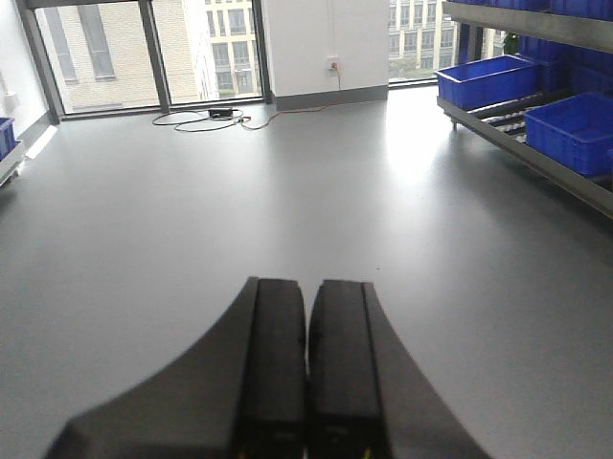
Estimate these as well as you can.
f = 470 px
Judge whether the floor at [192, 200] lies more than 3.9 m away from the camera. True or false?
False.
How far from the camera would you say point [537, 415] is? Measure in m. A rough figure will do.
It's roughly 1.1 m from the lens.
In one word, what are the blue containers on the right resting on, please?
Shelves
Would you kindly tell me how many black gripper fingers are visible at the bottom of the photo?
Two fingers
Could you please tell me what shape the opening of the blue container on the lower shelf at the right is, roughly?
Roughly rectangular
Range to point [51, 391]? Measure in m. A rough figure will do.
Close to 1.3 m.
